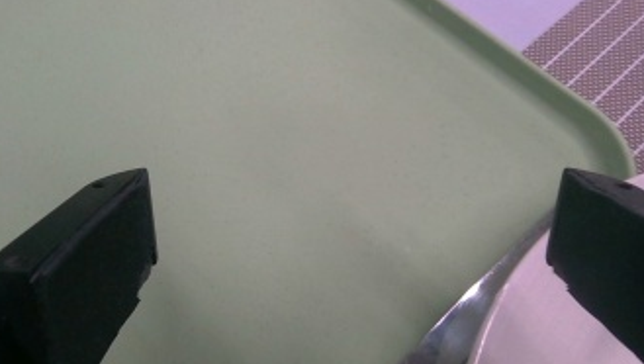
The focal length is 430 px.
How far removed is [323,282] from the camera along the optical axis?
0.167 metres

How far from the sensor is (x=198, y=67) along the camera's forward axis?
20.3cm

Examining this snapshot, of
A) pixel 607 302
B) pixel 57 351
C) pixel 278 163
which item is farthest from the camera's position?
pixel 278 163

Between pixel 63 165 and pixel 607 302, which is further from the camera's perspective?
pixel 63 165

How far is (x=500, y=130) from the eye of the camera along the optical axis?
0.183 m

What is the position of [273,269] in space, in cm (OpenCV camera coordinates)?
(-1.9, 3.4, 17.0)

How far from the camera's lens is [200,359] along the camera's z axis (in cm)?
16.1

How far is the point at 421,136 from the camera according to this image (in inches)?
7.26

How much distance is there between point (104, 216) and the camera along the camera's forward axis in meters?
0.073

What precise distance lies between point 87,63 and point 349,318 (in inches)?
6.90

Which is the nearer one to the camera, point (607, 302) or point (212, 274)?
point (607, 302)

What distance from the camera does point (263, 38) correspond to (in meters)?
0.206

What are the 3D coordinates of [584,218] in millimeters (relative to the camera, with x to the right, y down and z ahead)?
(53, 7, 87)

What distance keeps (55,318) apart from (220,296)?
0.110 meters

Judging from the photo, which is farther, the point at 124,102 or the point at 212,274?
the point at 124,102

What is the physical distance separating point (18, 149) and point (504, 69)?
0.225 m

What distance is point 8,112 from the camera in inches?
7.89

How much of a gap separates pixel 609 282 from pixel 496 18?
0.523ft

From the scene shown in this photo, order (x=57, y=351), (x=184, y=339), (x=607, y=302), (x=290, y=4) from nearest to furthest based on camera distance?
1. (x=57, y=351)
2. (x=607, y=302)
3. (x=184, y=339)
4. (x=290, y=4)

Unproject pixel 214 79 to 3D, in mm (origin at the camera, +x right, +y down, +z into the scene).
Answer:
(-52, -49, 200)

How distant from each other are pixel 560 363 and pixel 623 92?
12.6 centimetres

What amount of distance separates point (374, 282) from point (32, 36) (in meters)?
0.213

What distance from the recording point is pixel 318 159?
184mm
